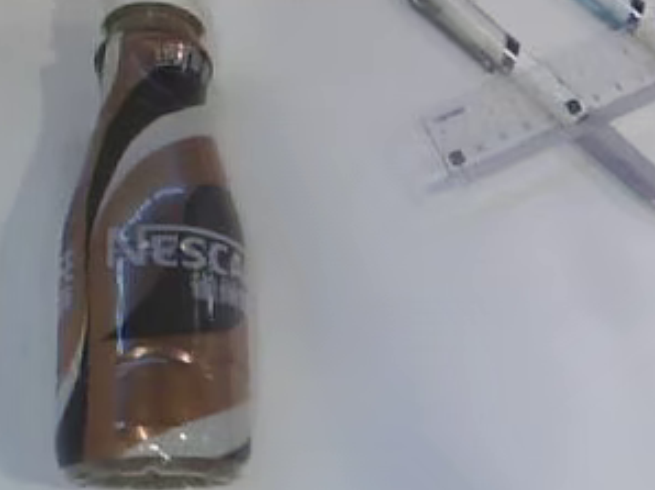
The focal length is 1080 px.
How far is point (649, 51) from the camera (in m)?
0.41
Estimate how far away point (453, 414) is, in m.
0.37
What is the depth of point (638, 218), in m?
0.40
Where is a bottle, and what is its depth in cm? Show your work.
Position in the image: (157, 361)
Endpoints: (67, 220), (238, 220)
Size in the image = 238 - 67 = 171 px
True size ≈ 5.0 cm
Depth = focal length · true size / size in the image = 1080 · 5.0 / 171 = 31.6 cm
